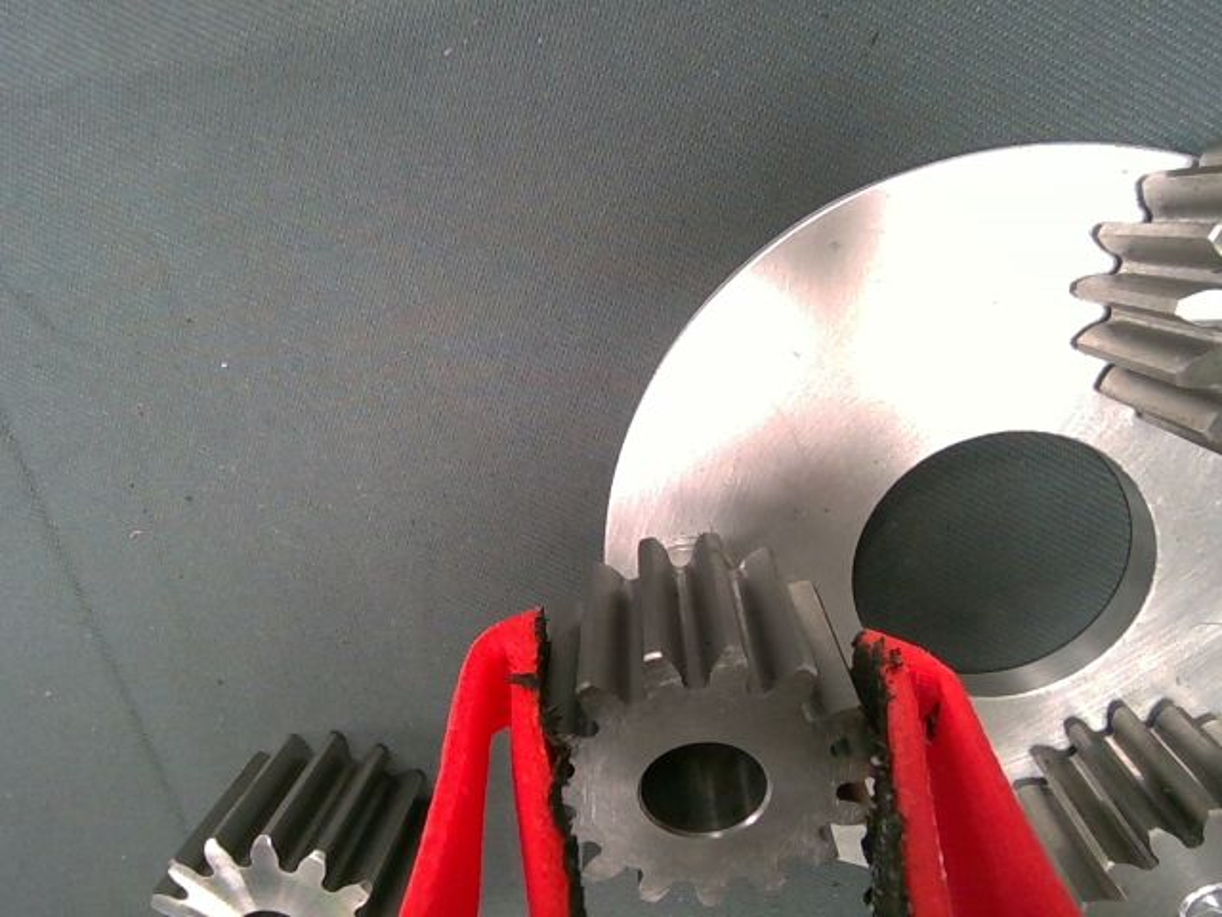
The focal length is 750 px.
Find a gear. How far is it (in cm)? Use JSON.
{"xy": [705, 774], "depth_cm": 9.1}
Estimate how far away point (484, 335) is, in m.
0.134
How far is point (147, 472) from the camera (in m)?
0.148
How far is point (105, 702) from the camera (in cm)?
16.7
